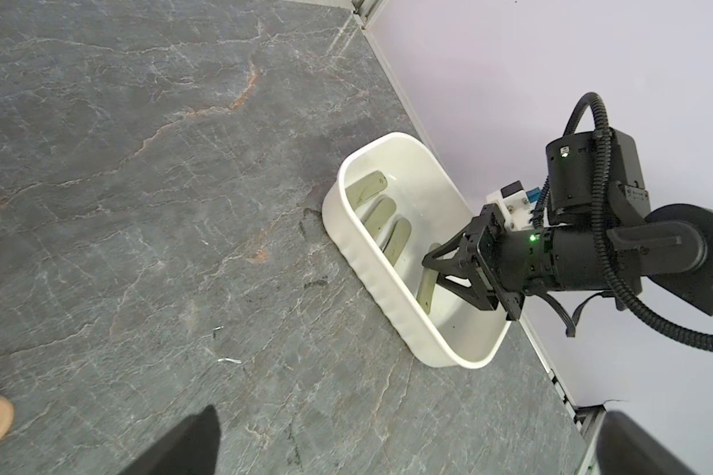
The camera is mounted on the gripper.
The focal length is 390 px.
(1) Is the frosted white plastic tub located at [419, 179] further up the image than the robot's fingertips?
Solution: Yes.
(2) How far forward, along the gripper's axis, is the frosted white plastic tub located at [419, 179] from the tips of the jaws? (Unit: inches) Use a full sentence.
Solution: Ignoring sideways offset, the frosted white plastic tub located at [419, 179] is ahead of the fingertips along the gripper's axis by 15.5 in.
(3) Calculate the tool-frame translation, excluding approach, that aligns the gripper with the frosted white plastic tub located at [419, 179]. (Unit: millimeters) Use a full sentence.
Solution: The in-plane displacement from the gripper axis to the frosted white plastic tub located at [419, 179] amounts to 30 mm right and 94 mm down.
